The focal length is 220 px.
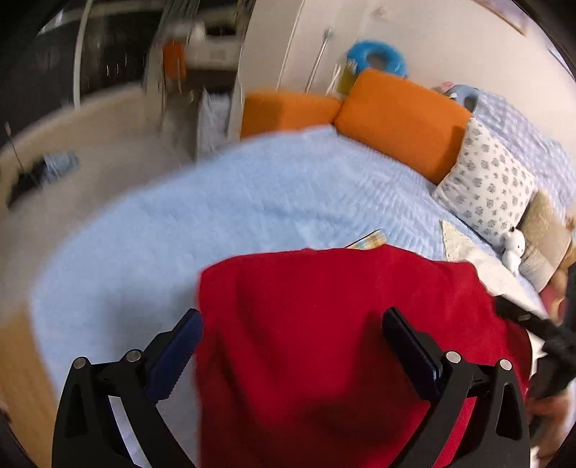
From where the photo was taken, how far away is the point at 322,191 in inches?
17.41

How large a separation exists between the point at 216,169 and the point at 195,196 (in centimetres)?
9.1

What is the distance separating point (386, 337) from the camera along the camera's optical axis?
9.6 cm

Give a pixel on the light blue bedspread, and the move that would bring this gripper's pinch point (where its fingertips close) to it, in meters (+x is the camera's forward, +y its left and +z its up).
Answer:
(215, 201), offset (0.212, 0.120, 0.111)

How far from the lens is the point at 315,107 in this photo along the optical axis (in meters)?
0.650

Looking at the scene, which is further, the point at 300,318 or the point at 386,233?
the point at 386,233

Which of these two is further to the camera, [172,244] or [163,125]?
[163,125]

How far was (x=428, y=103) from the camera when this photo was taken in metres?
0.639

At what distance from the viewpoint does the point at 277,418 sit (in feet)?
0.258

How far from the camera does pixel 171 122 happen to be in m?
1.385

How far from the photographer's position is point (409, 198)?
1.937 feet

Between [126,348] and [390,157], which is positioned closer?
[126,348]

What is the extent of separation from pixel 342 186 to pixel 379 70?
35.56 inches

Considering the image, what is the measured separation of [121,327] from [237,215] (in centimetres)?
23.2

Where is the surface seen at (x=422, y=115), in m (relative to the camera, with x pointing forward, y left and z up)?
(0.659, -0.533, 0.533)

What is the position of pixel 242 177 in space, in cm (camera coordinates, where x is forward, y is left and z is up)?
(40.0, 9.0, 13.3)

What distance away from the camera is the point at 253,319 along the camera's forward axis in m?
0.105

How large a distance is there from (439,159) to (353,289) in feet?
2.900
